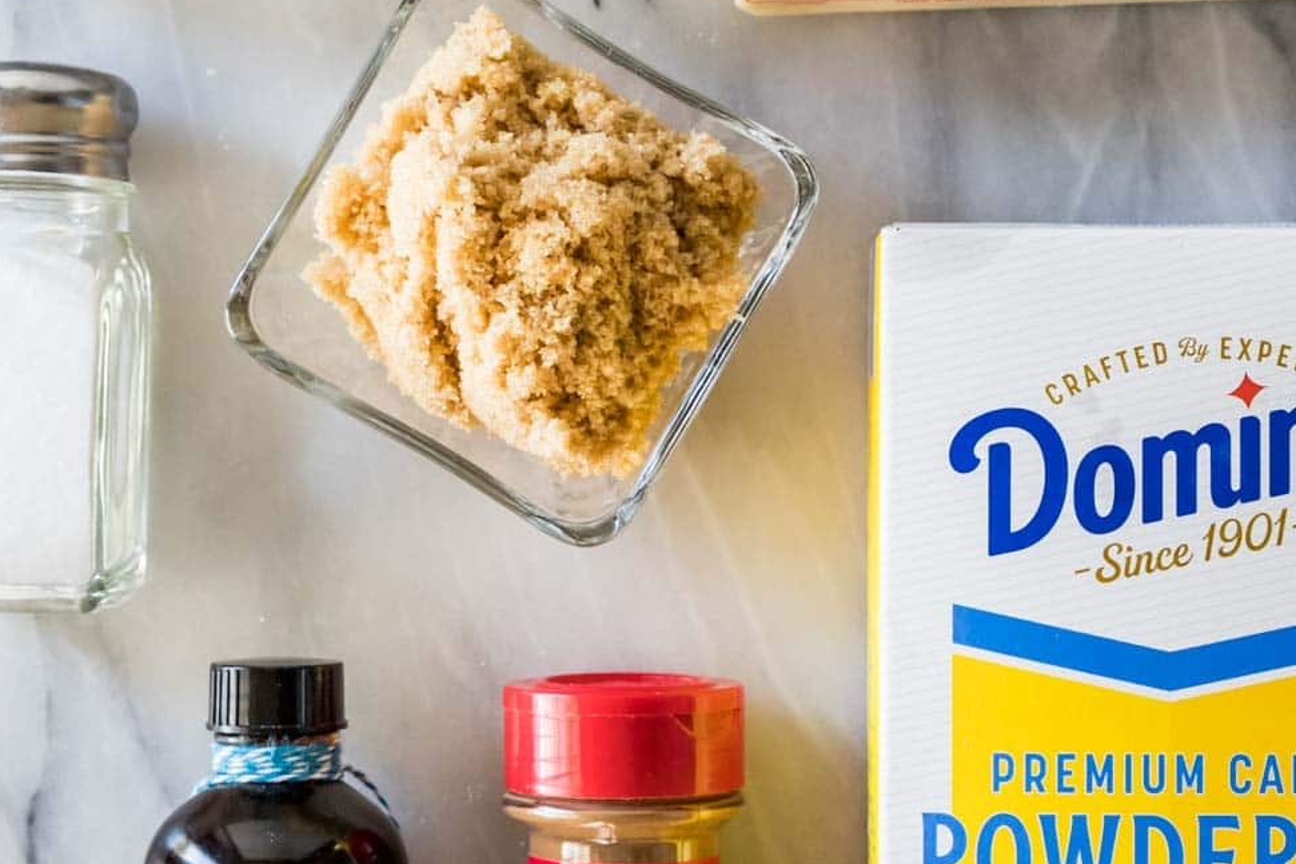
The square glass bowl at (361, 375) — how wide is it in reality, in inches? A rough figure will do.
3
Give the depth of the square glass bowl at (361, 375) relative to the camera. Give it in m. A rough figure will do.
0.51
